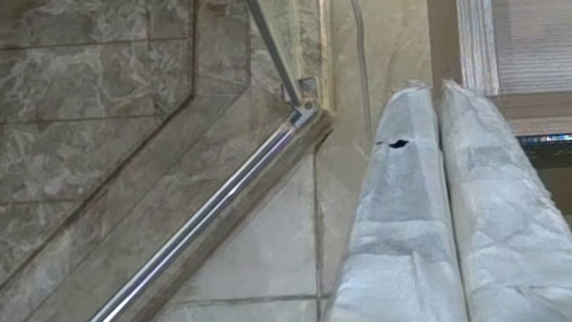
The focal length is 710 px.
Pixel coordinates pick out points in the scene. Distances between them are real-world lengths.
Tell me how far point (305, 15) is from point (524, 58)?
0.30 metres

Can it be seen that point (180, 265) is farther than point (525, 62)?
Yes

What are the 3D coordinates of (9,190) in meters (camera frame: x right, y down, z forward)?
(-0.252, 0.026, 0.690)

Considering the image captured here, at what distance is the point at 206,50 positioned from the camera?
71.1 centimetres

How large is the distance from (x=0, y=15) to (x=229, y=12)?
22.8cm

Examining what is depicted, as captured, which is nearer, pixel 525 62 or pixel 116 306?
pixel 525 62

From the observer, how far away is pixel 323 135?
0.68 metres

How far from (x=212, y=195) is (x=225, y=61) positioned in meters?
0.14

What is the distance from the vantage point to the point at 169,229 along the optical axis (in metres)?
0.65

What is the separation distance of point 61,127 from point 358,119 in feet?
0.92

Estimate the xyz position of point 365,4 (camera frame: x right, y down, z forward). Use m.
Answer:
(0.080, -0.158, 0.708)

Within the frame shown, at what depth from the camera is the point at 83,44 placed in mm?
723

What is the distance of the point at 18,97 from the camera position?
0.71m

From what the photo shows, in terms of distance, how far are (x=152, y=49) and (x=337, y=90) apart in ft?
0.61

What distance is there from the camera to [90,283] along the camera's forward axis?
2.149ft

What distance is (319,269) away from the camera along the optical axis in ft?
2.16

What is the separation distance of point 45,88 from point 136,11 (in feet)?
0.38

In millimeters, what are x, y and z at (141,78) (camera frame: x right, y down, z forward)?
(-138, -81, 708)

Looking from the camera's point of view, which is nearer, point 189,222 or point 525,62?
point 525,62

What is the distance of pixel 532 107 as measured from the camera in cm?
29.5

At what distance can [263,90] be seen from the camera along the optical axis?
666mm
